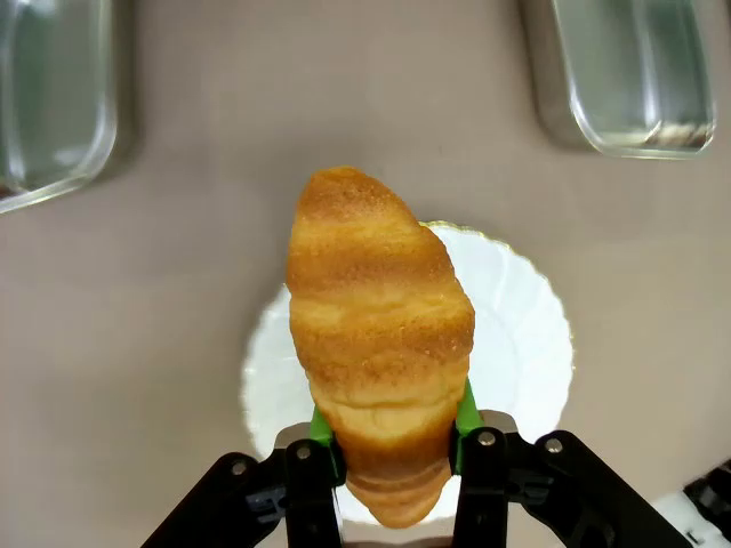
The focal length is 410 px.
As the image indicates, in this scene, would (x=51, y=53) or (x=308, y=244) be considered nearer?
(x=308, y=244)

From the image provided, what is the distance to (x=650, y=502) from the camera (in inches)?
14.13

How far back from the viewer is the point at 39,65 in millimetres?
181

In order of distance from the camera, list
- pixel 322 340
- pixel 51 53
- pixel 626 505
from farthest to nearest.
pixel 51 53
pixel 322 340
pixel 626 505

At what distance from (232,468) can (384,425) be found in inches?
1.74

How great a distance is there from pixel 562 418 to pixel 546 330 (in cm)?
9.4

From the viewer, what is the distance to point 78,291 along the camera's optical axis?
0.736 ft

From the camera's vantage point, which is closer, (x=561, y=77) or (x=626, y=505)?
(x=626, y=505)

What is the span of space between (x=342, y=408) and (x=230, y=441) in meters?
0.190

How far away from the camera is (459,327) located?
11.1cm

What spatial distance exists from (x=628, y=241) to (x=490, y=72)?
16.0 cm

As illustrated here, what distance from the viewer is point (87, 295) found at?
0.226 metres

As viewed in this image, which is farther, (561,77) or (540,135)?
(540,135)

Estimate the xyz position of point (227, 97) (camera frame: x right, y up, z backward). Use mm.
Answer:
(-77, 102, -209)

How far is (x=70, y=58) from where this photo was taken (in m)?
0.184

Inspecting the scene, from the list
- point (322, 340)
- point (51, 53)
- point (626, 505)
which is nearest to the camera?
point (626, 505)

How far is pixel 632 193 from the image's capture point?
0.255 meters

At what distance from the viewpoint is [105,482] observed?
0.856 feet

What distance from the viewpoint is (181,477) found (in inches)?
10.53

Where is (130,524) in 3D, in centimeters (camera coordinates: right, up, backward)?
(-20.3, -21.2, -27.4)

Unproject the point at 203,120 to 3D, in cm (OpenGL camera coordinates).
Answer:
(-9.1, 9.0, -21.0)

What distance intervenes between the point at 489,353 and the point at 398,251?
17.8 cm

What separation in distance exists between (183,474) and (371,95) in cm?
29.0
